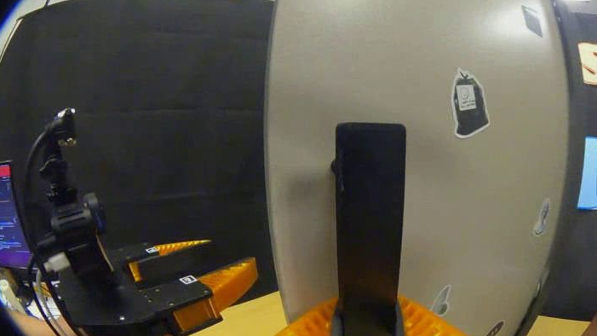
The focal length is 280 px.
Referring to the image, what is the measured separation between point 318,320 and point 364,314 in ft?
0.081

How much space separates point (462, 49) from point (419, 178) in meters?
0.104

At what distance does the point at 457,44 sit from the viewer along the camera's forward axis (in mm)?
139

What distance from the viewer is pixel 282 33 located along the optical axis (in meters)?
0.115

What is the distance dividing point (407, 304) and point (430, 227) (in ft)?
0.186

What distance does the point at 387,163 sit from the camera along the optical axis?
10.9 centimetres

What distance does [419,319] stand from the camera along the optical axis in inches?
4.12

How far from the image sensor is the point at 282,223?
0.404 ft

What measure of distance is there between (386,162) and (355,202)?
23 millimetres

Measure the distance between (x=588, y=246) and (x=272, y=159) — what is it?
0.966 metres

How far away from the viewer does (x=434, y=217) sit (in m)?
0.149

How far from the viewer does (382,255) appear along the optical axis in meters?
0.115

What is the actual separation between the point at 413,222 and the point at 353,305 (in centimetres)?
6.5

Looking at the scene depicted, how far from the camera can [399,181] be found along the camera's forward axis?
0.111 metres

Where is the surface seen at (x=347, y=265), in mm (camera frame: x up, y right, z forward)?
(-50, 21, 115)

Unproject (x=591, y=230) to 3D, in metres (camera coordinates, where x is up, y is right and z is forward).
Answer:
(-0.220, 0.861, 0.442)

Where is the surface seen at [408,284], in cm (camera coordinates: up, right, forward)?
(-8.5, 6.6, 14.9)

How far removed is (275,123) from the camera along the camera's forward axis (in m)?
0.118
